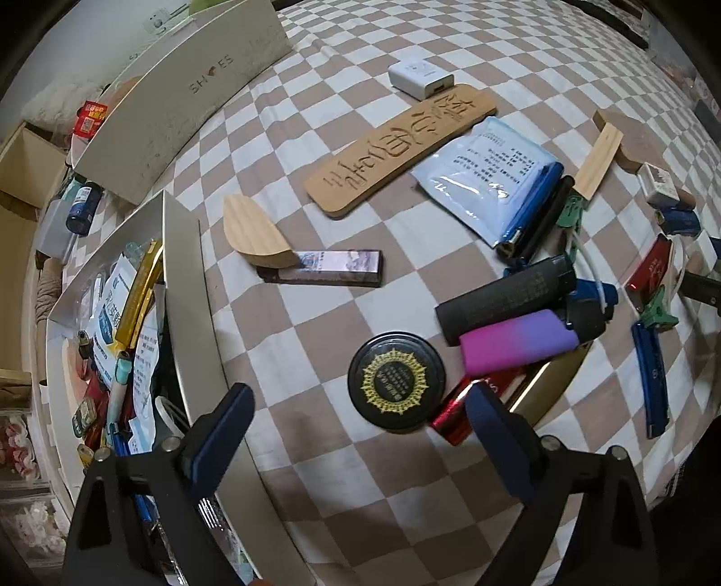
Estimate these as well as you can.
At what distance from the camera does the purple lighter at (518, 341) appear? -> 115mm
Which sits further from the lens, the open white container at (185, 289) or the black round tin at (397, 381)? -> the open white container
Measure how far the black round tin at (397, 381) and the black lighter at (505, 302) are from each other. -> 66mm
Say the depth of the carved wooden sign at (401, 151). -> 164mm
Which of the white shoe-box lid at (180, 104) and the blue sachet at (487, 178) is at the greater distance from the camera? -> the white shoe-box lid
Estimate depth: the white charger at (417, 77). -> 158mm
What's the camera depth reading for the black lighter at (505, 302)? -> 123mm
